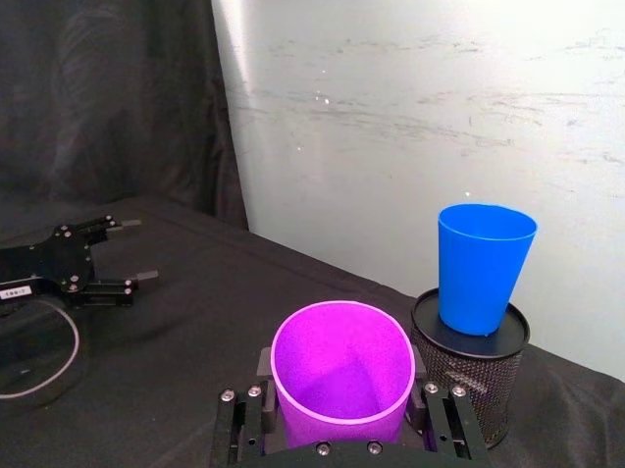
[request] So how far away from us is the blue cup near (484,266) in this picture? (Unit: millimeters) Number only.
[reply] 247
[request] The purple cup near (340,373) is how far from the camera? (Unit: millimeters) Number only.
[reply] 169
[request] If you stretched a string from the blue cup near (484,266) straight to the spot at pixel (360,255), how long would it be? (Unit: millimeters) Number only.
[reply] 685
[request] Could you check which is nearer to the camera, the spot at pixel (360,255) or the spot at pixel (62,236)?
[reply] spot at pixel (62,236)
[request] What's the camera depth reading for the spot at pixel (162,234)? (Unit: millimeters) Number only.
[reply] 673
[request] How much depth separates the spot at pixel (17,333) from the spot at pixel (511,99)? (Unit: millimeters) Number only.
[reply] 163
[request] Any idea how far the purple cup near (340,373) is from the spot at pixel (162,234)? (Unit: millimeters) Number only.
[reply] 577
[request] How far from the spot at pixel (17,333) is the spot at pixel (511,99)? (Unit: millimeters) Number only.
[reply] 748
